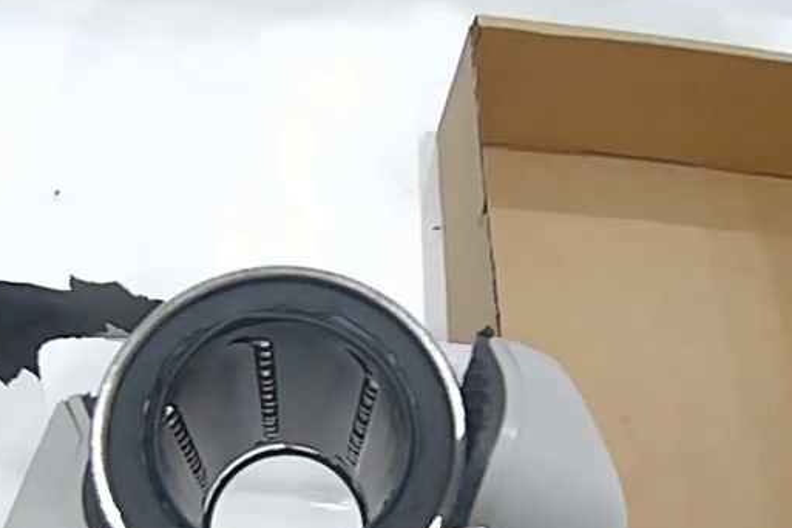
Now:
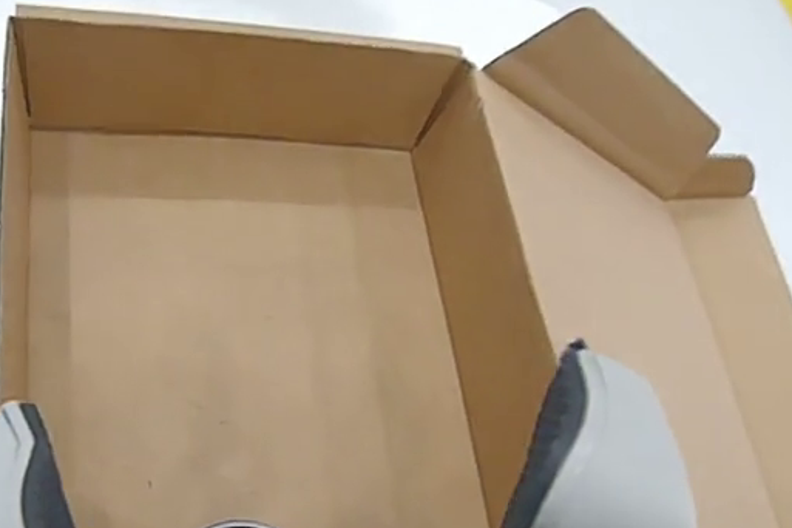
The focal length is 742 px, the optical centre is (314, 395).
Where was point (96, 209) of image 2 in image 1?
[512, 222]
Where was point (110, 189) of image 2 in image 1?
[525, 201]
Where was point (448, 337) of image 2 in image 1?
out of view
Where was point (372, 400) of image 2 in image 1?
out of view
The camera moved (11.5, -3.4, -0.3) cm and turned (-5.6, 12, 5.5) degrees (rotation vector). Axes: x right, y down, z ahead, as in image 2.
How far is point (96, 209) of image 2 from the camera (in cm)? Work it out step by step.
Same point in image 1: (512, 222)
Lens distortion: small
Without the rotation = (512, 222) rotated by (5.6, -12, -5.5) degrees = (335, 139)
Parallax in x = 335 - 96 = 239 px
Pixels from centre = 335 - 314 = 21 px
Depth = (focal length · move right - pixels from centre · move ahead) / parallax = (742 · 11.5 - 21 · (-0.3)) / 239 = (8533 - (-6.3)) / 239 = 8539.3 / 239 = 35.7 cm
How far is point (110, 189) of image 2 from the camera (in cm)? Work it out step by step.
Same point in image 1: (525, 201)
Lens distortion: small
Without the rotation = (525, 201) rotated by (5.6, -12, -5.5) degrees = (346, 117)
Parallax in x = 346 - 110 = 236 px
Pixels from centre = 346 - 314 = 32 px
Depth = (focal length · move right - pixels from centre · move ahead) / parallax = (742 · 11.5 - 32 · (-0.3)) / 236 = (8533 - (-9.6)) / 236 = 8542.6 / 236 = 36.2 cm
